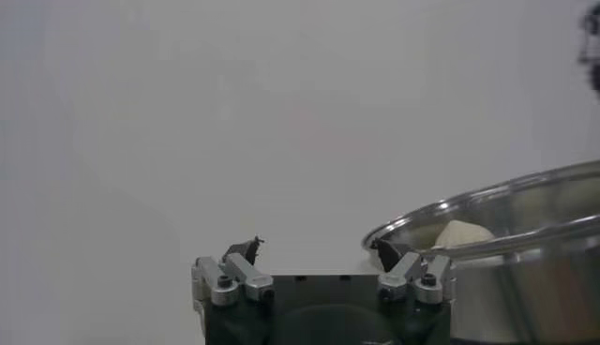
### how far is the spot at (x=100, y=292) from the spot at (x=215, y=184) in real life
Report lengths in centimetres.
Just about 29 cm.

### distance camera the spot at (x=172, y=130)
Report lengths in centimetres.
59 cm from the camera.

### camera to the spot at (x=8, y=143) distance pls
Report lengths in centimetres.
Looks like 56 cm.

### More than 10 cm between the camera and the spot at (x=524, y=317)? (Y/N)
Y

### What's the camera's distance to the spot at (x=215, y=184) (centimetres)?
Somewhere near 59 cm.

